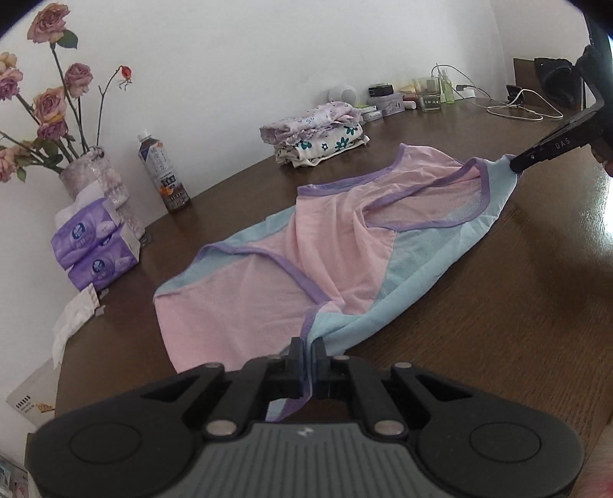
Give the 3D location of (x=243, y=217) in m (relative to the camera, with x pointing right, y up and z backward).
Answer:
(-0.098, 0.093, -0.435)

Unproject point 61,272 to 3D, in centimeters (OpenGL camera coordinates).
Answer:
(-63.3, 1.3, -53.3)

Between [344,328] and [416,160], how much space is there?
12.93 inches

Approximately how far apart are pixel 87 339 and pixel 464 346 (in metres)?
0.459

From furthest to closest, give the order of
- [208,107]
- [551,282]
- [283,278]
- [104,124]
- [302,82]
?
1. [302,82]
2. [208,107]
3. [104,124]
4. [283,278]
5. [551,282]

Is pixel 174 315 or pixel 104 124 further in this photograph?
pixel 104 124

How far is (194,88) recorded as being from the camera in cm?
53.4

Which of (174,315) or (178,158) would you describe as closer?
(174,315)

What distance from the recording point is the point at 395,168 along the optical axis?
38.3 cm

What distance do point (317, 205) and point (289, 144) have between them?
20.4 centimetres

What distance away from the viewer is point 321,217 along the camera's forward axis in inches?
13.15

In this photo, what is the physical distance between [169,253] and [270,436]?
437 mm

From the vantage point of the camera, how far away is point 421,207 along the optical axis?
30.2 centimetres

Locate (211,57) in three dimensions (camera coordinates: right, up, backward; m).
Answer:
(-0.231, 0.534, -0.512)

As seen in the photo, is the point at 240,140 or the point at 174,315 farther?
the point at 240,140

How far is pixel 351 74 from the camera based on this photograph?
0.697 m

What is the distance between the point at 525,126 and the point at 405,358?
66.9cm

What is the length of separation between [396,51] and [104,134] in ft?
3.046

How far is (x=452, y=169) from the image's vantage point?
334mm

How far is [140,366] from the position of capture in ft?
0.818

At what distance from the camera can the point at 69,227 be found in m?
0.361

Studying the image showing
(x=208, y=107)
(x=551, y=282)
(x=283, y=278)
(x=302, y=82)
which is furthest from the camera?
(x=302, y=82)

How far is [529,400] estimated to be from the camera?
12.1 centimetres
